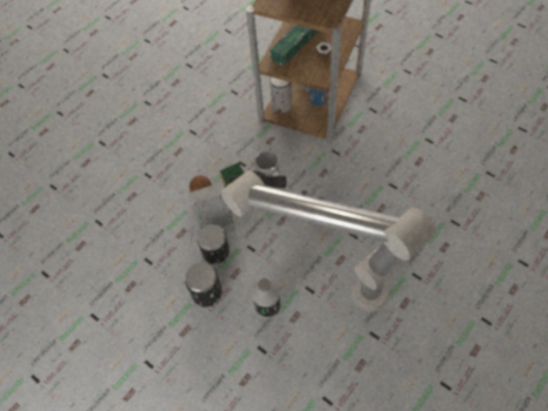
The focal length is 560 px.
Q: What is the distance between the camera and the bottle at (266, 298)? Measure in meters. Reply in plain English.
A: It's 1.36 meters away.
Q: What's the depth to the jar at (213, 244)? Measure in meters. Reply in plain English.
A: Somewhere near 1.46 meters.
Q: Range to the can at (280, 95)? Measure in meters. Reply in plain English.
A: I'd estimate 1.70 meters.
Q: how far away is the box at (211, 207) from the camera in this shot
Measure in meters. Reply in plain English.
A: 1.49 meters.
